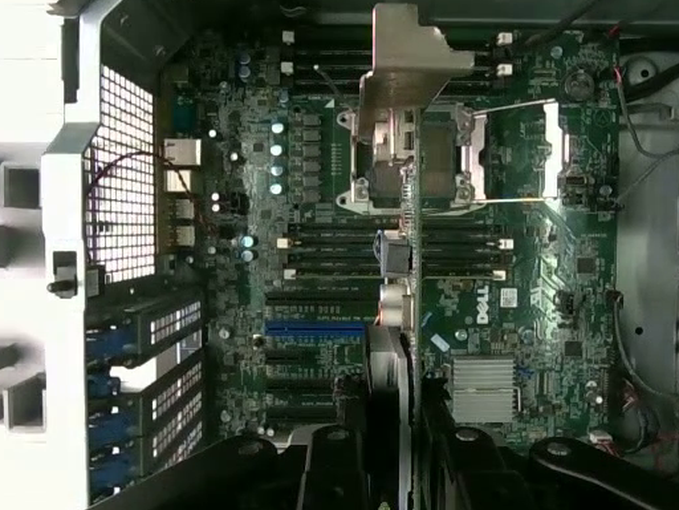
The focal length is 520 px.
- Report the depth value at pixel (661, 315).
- 36.7 centimeters
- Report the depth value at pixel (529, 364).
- 35.9 centimeters
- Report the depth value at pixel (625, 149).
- 35.5 centimeters
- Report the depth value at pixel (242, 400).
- 37.2 centimeters
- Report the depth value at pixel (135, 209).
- 30.2 centimeters
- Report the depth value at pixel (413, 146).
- 14.3 centimeters
